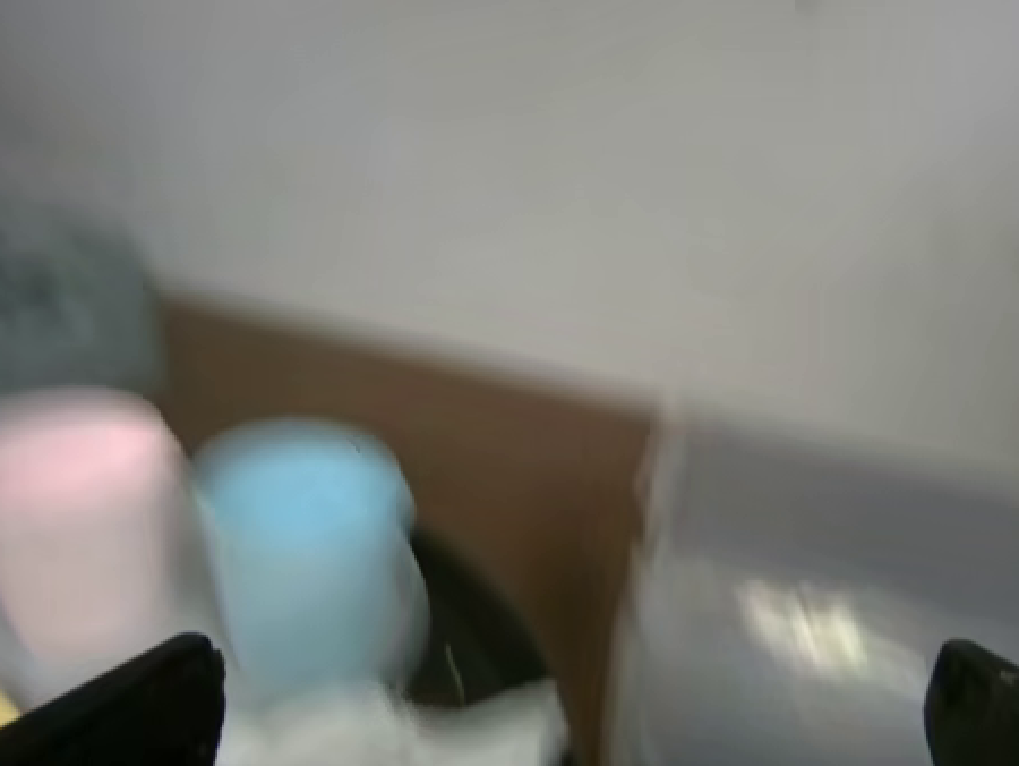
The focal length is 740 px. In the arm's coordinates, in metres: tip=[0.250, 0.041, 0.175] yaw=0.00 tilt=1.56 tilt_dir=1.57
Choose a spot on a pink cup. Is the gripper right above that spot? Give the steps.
Pink cup: at (50, 463)
Where the gripper would land: below the image
Offset right in the image ~ -0.203 m
Offset up in the image ~ 0.191 m
Image right, in the arm's axes = (cos(yaw), sin(yaw)) = (cos(0.00), sin(0.00)) = (1.000, 0.000)
Image up, in the arm's axes = (-sin(yaw), cos(yaw)) = (0.000, 1.000)
Move = offset right * image right + offset up * image up = -0.203 * (1.000, 0.000) + 0.191 * (0.000, 1.000) = (-0.203, 0.191) m
New position = tip + move = (0.250, 0.041) + (-0.203, 0.191) = (0.047, 0.232) m
Length of the move = sqrt((-0.203)**2 + 0.191**2) = 0.279 m
Lined up (within 0.02 m)? 0.279 >= 0.02, so no
